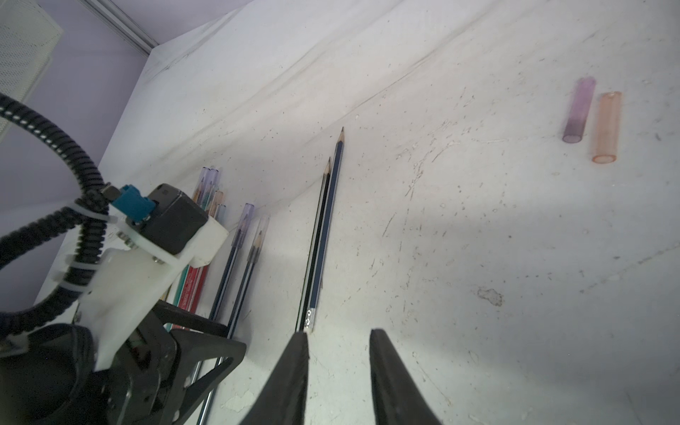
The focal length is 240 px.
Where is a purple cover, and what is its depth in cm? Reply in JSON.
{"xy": [579, 111], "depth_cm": 17.0}
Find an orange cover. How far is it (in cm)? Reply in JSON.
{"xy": [606, 126], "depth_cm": 16.0}
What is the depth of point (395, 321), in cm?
17.7
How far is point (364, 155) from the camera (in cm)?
23.4
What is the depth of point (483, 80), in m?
0.208
